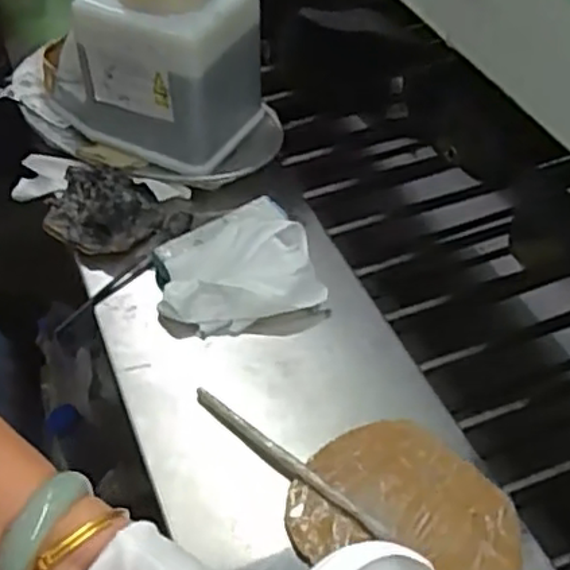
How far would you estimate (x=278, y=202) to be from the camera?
77.8 cm

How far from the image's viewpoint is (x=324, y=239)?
766mm

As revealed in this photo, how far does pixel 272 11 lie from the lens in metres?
1.044

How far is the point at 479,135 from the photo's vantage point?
79.8 cm

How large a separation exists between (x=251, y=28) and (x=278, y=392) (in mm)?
397

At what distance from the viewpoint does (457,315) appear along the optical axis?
1.104 metres

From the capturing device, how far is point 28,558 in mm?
339

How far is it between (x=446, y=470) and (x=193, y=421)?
20.3 centimetres

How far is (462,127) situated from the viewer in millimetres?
798

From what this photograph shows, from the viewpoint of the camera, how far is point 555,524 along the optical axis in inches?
24.09

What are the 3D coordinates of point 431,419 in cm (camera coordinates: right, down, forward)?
(11.5, 10.7, 62.8)

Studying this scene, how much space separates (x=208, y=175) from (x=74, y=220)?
0.485 ft

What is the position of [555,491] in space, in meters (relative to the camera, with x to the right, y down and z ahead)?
(0.211, 0.161, 0.628)

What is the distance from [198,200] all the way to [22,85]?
0.274 m

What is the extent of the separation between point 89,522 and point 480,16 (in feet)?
1.288

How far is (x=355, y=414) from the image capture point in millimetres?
642

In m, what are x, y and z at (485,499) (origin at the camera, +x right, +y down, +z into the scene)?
(0.145, 0.156, 0.581)

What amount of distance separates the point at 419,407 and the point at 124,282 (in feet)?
0.998
